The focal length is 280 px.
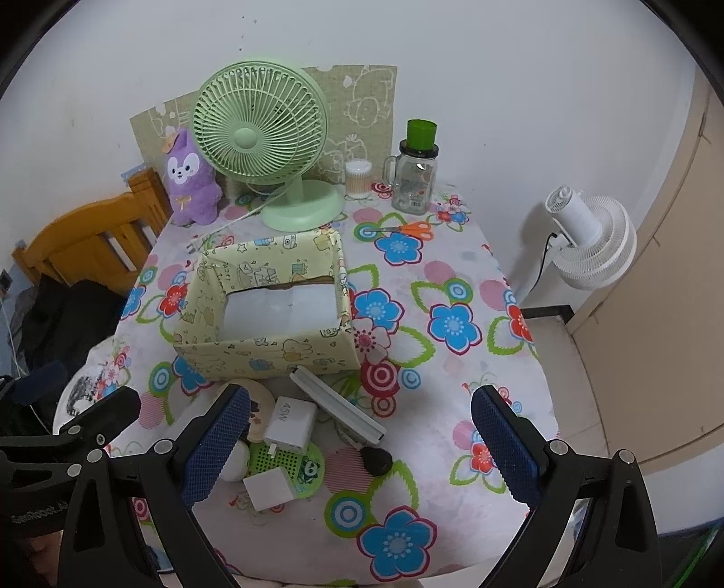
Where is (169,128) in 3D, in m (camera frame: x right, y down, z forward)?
(-0.421, -0.400, 0.408)

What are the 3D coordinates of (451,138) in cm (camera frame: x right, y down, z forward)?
(20.7, -38.7, 52.1)

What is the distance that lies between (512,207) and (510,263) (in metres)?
0.250

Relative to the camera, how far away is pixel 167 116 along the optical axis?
384 millimetres

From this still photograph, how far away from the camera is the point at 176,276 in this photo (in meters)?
0.440

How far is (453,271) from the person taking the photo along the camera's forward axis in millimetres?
438

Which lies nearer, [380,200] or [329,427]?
[329,427]

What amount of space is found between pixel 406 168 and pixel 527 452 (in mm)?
489

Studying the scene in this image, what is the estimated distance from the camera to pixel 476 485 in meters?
0.254

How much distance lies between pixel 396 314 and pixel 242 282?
227 mm

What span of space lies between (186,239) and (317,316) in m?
0.374

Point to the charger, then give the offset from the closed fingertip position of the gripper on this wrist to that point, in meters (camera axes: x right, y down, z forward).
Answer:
(288, 424), offset (-0.076, 0.085, 0.142)

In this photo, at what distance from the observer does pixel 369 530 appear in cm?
22.9

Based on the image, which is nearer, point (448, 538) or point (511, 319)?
point (448, 538)

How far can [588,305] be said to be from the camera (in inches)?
39.52

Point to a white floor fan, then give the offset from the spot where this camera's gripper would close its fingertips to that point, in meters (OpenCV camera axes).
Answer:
(588, 239), offset (0.580, -0.214, 0.386)

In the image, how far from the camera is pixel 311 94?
0.274 metres

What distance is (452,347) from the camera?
35.8cm
